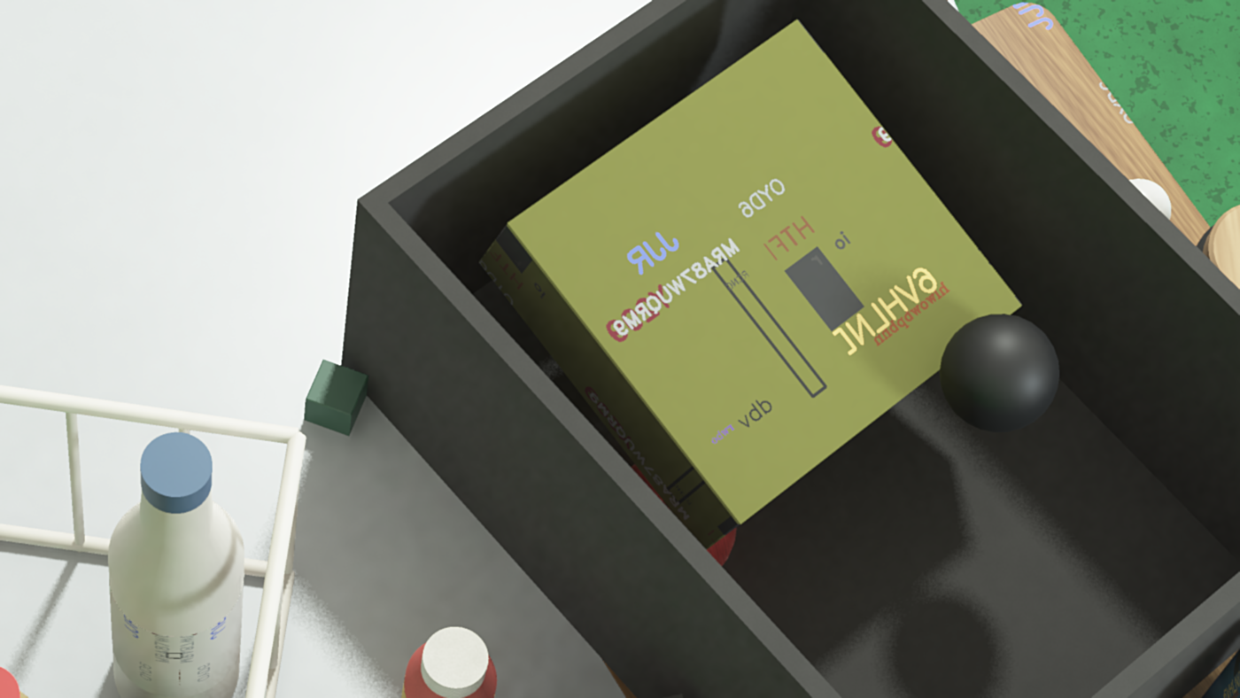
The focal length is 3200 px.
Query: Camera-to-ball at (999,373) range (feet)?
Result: 4.9 feet.
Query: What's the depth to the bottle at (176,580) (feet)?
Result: 4.6 feet.
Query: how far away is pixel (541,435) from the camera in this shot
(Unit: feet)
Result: 4.8 feet.
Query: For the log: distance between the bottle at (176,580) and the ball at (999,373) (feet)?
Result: 1.3 feet.
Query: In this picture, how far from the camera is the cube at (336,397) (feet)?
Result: 5.2 feet.
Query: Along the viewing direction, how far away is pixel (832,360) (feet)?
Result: 5.0 feet.
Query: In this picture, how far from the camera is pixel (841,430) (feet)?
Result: 4.9 feet.
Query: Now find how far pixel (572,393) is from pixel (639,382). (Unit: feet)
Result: 0.5 feet.
